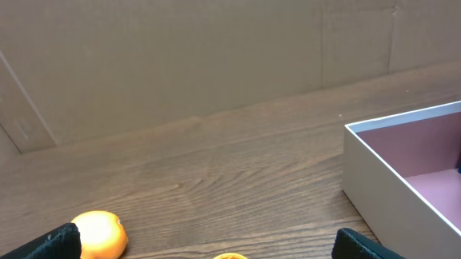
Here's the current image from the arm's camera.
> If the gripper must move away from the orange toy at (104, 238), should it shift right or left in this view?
Right
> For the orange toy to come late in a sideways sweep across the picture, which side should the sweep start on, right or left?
Right
